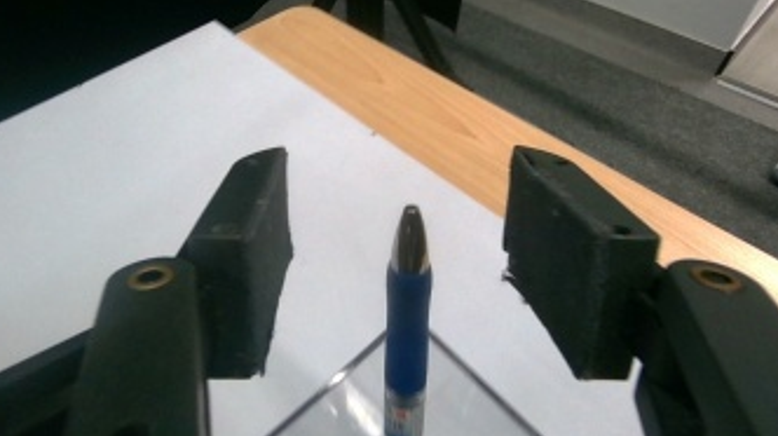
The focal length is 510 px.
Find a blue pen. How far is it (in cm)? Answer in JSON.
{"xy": [411, 277], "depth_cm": 12.4}
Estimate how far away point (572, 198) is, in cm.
8.0
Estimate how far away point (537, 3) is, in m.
1.664
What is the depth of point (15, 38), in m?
0.793
